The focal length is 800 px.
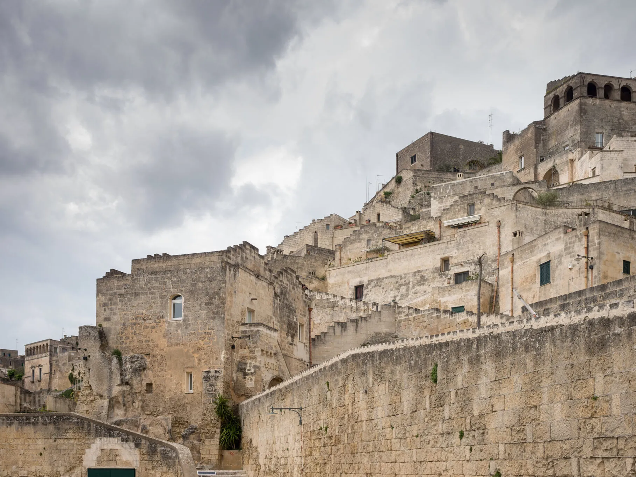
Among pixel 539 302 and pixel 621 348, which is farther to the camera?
pixel 539 302

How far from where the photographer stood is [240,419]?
25052mm

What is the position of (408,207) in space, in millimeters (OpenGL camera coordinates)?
(6223, 2166, -54856)

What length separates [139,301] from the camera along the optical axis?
27.4m

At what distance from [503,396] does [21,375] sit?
59935mm

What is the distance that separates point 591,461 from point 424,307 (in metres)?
25.1

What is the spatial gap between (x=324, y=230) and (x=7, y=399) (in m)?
28.8

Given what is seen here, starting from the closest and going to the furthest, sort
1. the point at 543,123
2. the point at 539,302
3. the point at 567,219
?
the point at 539,302
the point at 567,219
the point at 543,123

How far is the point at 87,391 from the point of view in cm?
2669

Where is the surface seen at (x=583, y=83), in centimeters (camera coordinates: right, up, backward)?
(1718, 1003, -5139)

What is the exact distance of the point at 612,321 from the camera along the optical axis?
9.29m

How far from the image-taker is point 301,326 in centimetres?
3135

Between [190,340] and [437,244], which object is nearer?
[190,340]

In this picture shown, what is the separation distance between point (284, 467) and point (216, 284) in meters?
8.35

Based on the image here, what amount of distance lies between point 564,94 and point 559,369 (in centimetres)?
4596

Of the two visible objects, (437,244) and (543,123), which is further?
(543,123)

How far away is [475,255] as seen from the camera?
1360 inches

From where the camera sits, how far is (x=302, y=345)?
3069 cm

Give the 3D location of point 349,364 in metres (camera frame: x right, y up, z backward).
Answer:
(0.65, -2.57, -16.26)

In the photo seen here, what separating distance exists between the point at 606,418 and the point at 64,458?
18070mm

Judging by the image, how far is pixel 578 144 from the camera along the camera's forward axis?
4906cm

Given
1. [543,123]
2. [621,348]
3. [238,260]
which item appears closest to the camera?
[621,348]

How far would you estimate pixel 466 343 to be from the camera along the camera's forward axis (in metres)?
12.1
